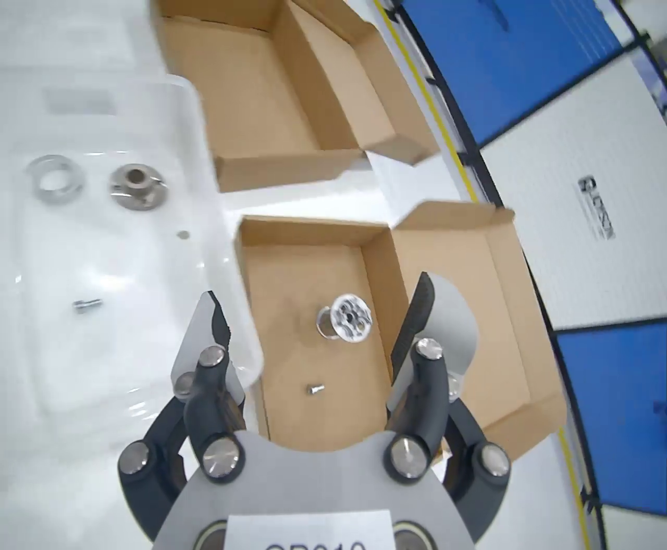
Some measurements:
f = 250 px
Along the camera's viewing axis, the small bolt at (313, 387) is 31 cm out.
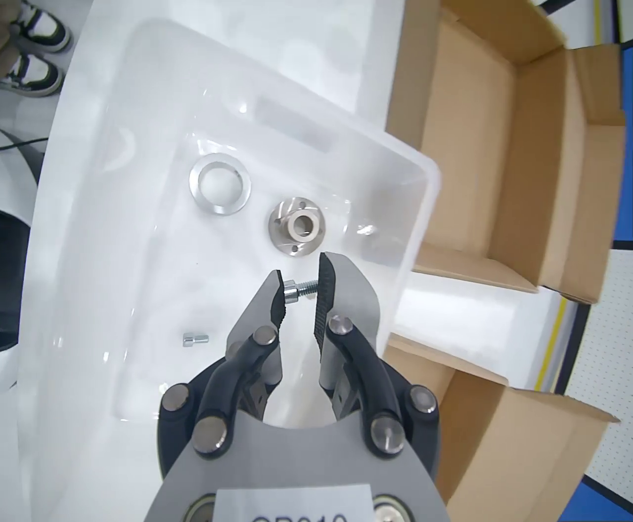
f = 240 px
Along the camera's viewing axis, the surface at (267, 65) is 22 cm out.
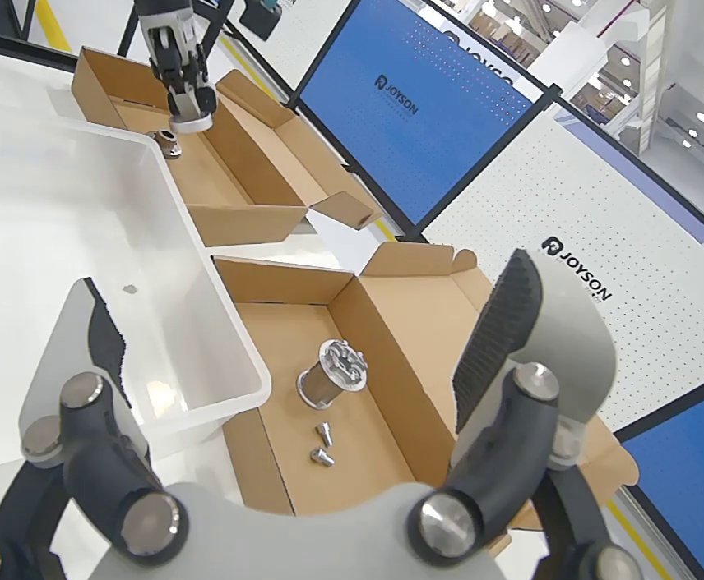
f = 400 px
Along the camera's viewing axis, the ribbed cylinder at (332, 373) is 38 cm out.
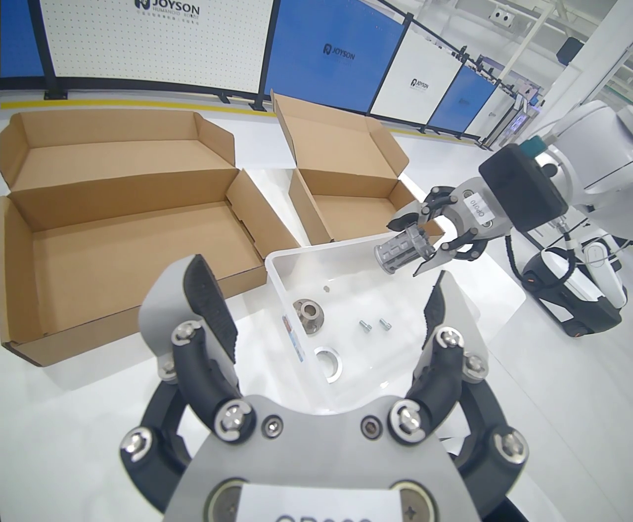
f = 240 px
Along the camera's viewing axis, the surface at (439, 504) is 5 cm out.
